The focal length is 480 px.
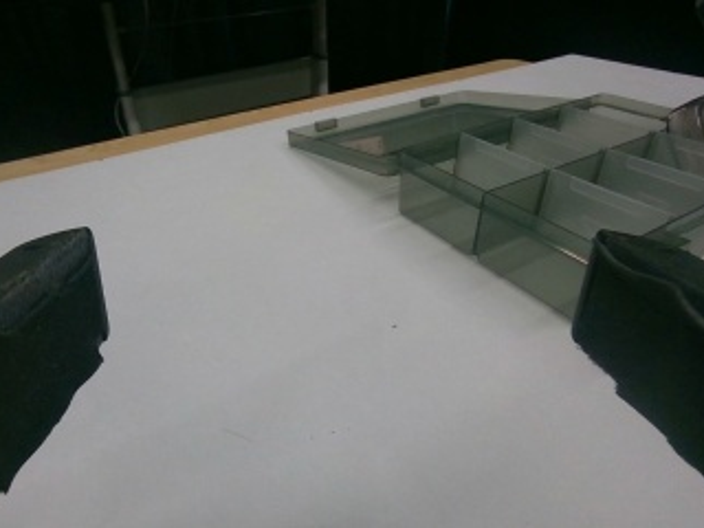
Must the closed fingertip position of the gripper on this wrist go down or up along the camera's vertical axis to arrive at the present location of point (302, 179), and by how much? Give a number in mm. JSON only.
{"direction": "up", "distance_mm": 57}

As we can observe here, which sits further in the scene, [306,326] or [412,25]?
[412,25]

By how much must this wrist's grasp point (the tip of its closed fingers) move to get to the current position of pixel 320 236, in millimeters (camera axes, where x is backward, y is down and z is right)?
(-174, -12, -14)

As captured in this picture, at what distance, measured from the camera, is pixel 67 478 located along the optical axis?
150mm

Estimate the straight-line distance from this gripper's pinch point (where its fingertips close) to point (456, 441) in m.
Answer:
0.101

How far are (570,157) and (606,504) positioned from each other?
207 millimetres

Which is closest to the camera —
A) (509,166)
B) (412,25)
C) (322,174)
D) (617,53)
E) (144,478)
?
(144,478)

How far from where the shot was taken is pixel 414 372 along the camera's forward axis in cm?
19.7

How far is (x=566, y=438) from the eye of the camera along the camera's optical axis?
17.4 centimetres

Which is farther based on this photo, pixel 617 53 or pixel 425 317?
pixel 617 53

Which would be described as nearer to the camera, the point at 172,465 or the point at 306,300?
the point at 172,465

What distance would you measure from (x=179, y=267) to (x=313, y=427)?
12.7 centimetres

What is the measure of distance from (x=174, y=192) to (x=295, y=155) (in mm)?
106

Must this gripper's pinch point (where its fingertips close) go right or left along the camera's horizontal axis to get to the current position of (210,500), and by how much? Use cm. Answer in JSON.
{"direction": "left", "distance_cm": 3.9}

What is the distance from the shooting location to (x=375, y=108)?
48.5 centimetres

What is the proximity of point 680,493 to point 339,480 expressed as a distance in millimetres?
107

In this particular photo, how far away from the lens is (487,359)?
204 mm

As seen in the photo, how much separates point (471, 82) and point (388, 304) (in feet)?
1.417

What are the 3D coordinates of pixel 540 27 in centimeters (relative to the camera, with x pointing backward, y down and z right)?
(-109.6, -52.4, 41.3)

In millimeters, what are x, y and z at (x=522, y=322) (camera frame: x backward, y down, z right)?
(-225, 26, 77)

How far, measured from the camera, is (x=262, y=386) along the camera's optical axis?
187 millimetres

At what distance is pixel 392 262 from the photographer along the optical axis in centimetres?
26.0

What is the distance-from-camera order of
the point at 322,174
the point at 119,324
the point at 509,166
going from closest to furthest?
the point at 119,324
the point at 509,166
the point at 322,174

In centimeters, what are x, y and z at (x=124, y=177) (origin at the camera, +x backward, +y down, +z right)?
(-34.6, -6.6, -17.2)

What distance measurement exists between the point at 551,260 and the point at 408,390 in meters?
0.094

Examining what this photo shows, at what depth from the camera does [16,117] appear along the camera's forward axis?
0.896 meters

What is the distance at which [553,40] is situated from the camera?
1084 millimetres
